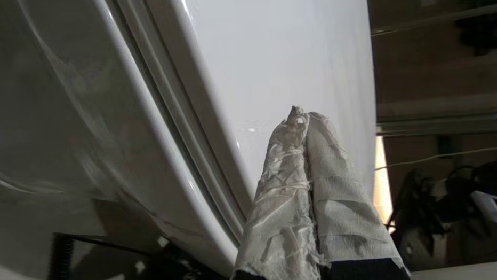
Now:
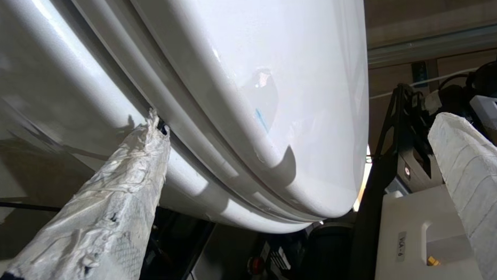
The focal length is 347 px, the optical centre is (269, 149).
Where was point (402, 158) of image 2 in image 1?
[405, 239]
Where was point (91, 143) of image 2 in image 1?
[203, 248]
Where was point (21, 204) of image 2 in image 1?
[101, 241]
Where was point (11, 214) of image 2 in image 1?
[94, 248]
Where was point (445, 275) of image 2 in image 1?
out of view
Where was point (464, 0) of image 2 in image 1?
[494, 79]
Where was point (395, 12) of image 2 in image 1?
[427, 83]
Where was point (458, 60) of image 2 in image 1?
[483, 138]
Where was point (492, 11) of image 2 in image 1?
out of view
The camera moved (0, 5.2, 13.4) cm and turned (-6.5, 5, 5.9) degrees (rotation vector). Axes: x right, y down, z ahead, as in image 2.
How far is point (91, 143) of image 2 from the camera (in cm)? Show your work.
In image 1: (203, 248)
Lens distortion: small
Corrected for the turn = (203, 248) rotated by (6.5, -5, -5.9) degrees = (182, 216)
Shift in x = 182 − 91 = 91 px
Pixels from centre = 182 − 269 = -87 px
Depth = (focal length × move right − pixels from centre × move ahead) ÷ shift = (347 × 0 − (-87) × 13.4) ÷ 91 = (0 − (-1165.8)) ÷ 91 = 1165.8 ÷ 91 = 12.8 cm
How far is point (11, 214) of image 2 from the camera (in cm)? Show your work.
In image 1: (94, 248)
Lens distortion: small
Corrected for the turn = (94, 248) rotated by (6.5, -5, -5.9) degrees = (70, 229)
Shift in x = 70 − 11 = 59 px
Pixels from centre = 70 − 269 = -199 px
Depth = (focal length × move right − pixels from centre × move ahead) ÷ shift = (347 × 0 − (-199) × 13.4) ÷ 59 = (0 − (-2666.6)) ÷ 59 = 2666.6 ÷ 59 = 45.2 cm
